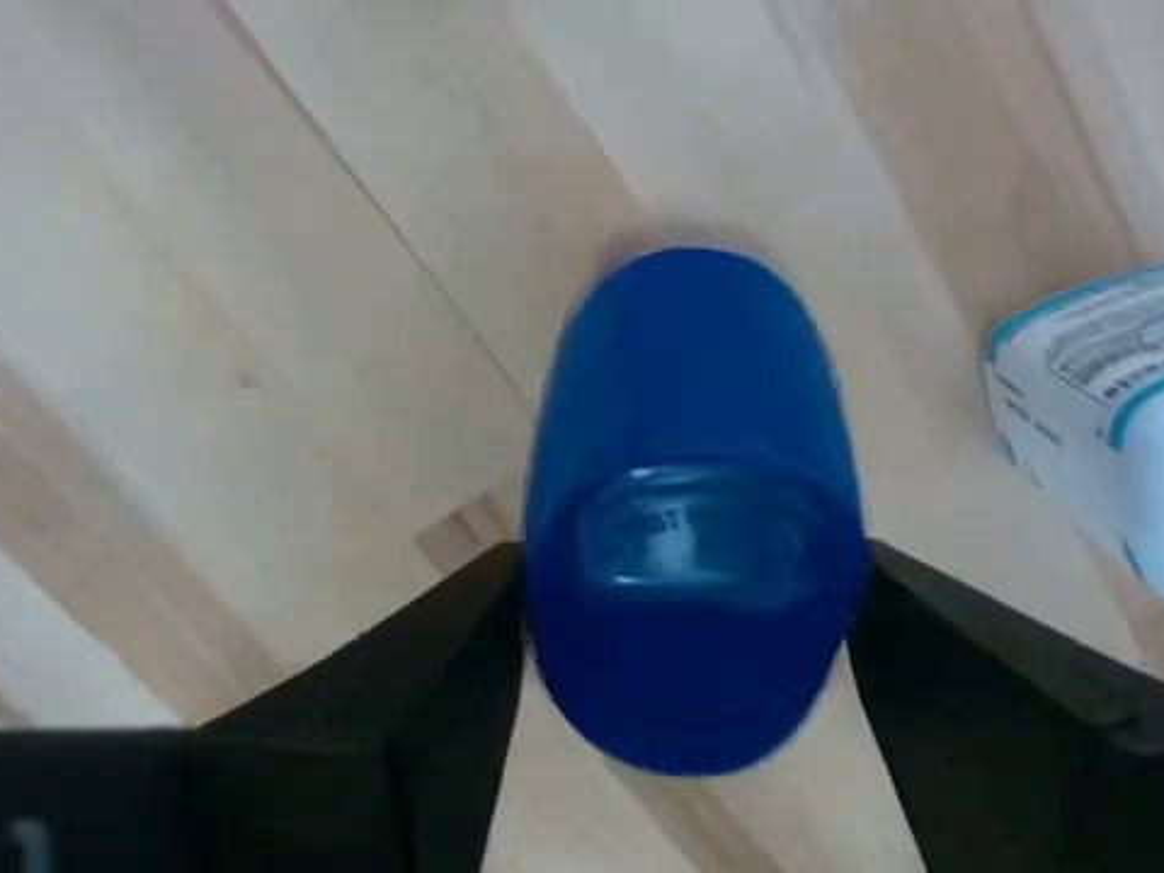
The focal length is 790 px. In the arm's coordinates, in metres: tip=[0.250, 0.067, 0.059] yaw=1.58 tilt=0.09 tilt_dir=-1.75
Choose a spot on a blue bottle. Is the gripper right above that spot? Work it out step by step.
Blue bottle: pixel (689, 512)
Where the gripper would land: (696, 572)
Offset right in the picture ≈ -0.002 m
Offset up in the picture ≈ 0.018 m
Picture right, in the arm's axes = (cos(yaw), sin(yaw)) = (cos(1.58), sin(1.58)) = (-0.009, 1.000)
Picture up, in the arm's axes = (-sin(yaw), cos(yaw)) = (-1.000, -0.009)
Move = offset right · picture right + offset up · picture up = -0.002 · (-0.009, 1.000) + 0.018 · (-1.000, -0.009) = (-0.018, -0.002) m
Target = tip + move = (0.250, 0.067) + (-0.018, -0.002) = (0.232, 0.065) m
Distance to move = √((-0.018)² + (-0.002)²) = 0.018 m
Lined up (within 0.02 m)? 0.018 < 0.02, so yes
